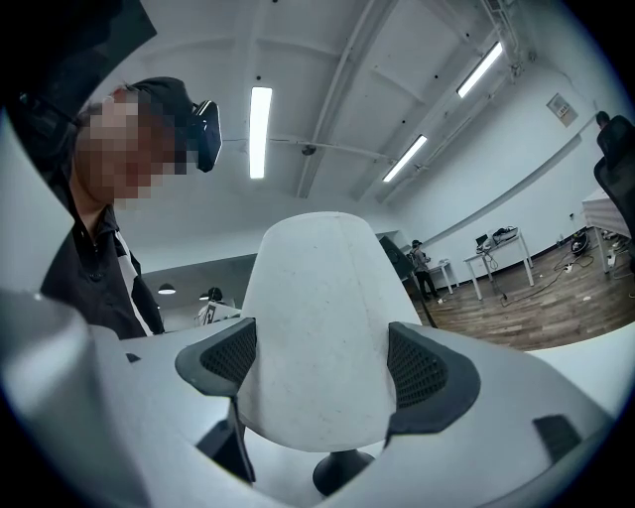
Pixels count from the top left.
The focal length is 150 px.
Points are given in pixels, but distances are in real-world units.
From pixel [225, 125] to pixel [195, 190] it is 6 ft.
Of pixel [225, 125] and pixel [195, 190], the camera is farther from pixel [195, 190].
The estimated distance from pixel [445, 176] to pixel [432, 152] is 2 ft.
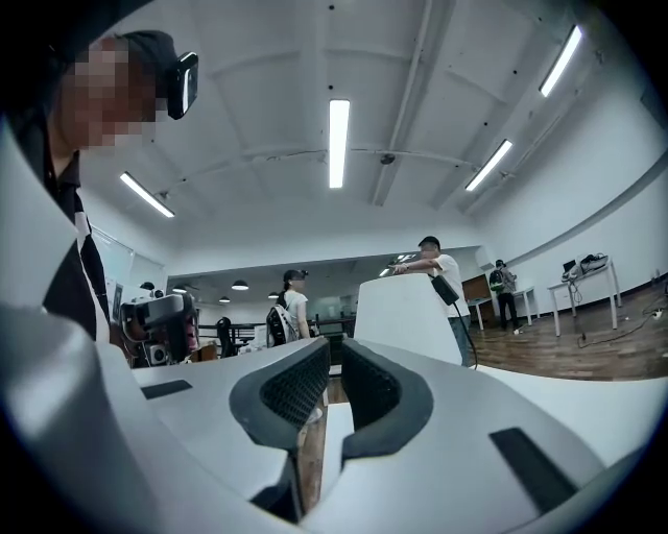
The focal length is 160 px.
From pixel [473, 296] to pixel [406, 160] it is 14 ft.
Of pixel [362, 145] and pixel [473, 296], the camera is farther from pixel [473, 296].
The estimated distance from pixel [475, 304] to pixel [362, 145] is 15 ft.
